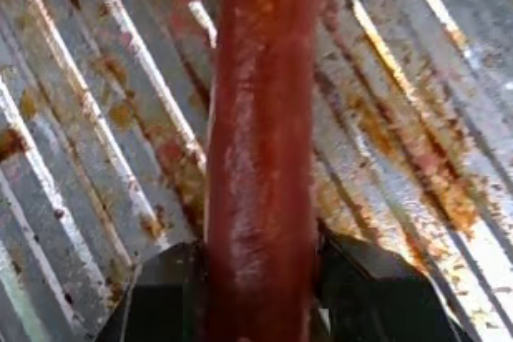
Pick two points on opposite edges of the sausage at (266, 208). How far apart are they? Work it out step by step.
Actual size: about 1.6 cm
Endpoints: (206, 207), (312, 210)
Size in the image = sqrt((312 - 206)^2 + (210 - 207)^2) = 106 px
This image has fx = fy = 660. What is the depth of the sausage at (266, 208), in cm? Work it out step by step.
Depth = focal length * actual size / size in the image = 660 * 1.6 / 106 = 10.0 cm
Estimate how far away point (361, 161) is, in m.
0.118
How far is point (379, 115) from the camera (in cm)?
11.9
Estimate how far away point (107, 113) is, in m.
0.119
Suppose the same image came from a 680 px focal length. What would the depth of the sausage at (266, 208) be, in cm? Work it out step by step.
Depth = focal length * actual size / size in the image = 680 * 1.6 / 106 = 10.3 cm
